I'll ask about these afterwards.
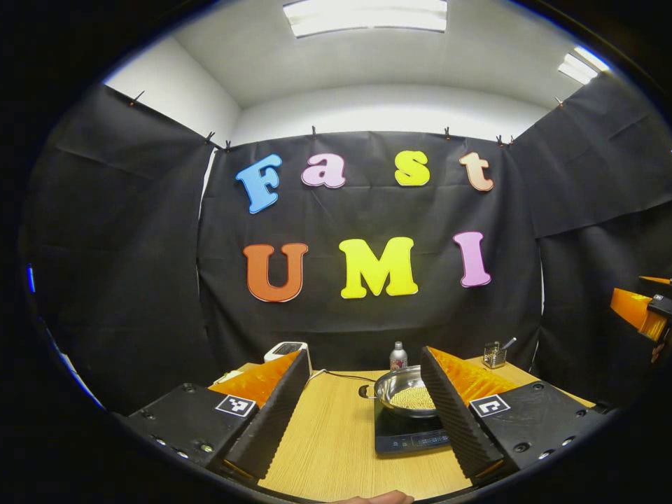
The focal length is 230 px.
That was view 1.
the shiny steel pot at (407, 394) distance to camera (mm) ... 436
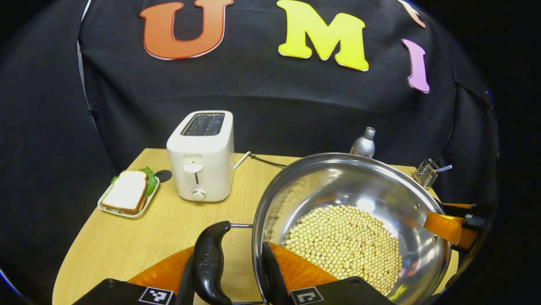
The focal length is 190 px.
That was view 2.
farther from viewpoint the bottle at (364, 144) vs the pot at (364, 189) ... bottle
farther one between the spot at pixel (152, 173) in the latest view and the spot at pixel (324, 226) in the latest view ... spot at pixel (152, 173) in the latest view
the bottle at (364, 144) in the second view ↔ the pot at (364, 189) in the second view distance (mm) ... 216
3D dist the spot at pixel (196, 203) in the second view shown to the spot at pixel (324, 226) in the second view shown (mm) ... 285
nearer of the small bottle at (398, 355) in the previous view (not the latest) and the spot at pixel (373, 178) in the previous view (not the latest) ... small bottle at (398, 355) in the previous view (not the latest)
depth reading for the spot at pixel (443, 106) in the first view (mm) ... 1521
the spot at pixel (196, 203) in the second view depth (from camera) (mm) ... 364
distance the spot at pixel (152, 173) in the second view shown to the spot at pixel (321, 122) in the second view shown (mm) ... 592
